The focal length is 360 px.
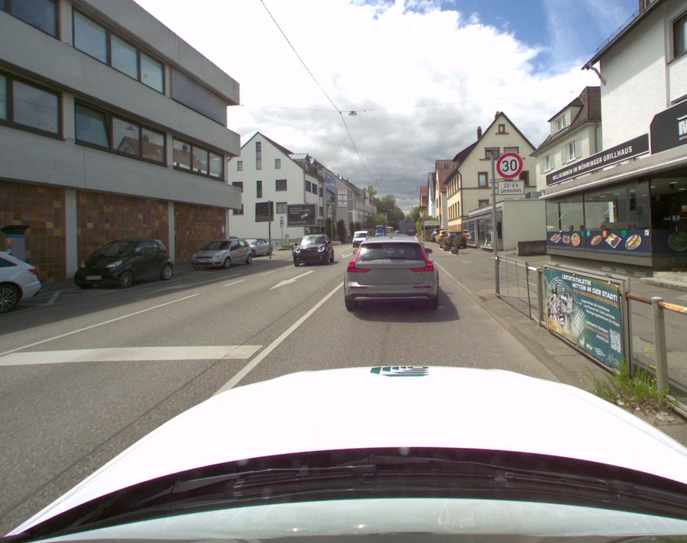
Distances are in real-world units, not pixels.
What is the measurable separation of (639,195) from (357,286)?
12.8 metres

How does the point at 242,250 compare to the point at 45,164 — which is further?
the point at 242,250

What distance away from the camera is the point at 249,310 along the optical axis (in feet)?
25.1

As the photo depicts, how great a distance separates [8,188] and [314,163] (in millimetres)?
45211

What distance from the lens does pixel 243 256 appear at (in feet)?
66.6

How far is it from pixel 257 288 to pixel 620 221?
45.0ft

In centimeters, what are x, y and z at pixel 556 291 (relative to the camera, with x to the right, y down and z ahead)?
(283, 27, 441)

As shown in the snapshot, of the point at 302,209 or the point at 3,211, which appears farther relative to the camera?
the point at 302,209

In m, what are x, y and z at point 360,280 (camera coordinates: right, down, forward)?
(0.35, 0.15, 6.49)

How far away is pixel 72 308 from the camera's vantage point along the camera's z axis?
950 cm

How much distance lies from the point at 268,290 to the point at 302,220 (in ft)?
117

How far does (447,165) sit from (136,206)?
4584 centimetres

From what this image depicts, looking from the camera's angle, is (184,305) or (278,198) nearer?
(184,305)

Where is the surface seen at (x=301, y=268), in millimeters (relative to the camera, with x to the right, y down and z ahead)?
(-1798, -170, 16887)

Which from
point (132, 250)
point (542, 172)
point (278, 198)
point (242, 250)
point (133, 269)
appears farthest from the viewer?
point (278, 198)

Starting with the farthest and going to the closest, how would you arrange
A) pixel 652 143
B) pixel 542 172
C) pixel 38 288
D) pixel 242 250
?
1. pixel 542 172
2. pixel 242 250
3. pixel 38 288
4. pixel 652 143

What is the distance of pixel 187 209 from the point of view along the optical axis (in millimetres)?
21315

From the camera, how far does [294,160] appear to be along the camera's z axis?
172 feet

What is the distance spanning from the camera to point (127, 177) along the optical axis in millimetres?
16762

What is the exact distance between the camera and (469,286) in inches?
368

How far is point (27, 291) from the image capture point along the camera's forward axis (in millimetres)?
9716

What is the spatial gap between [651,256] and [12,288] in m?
15.3

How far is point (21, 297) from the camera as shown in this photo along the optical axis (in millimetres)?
9592
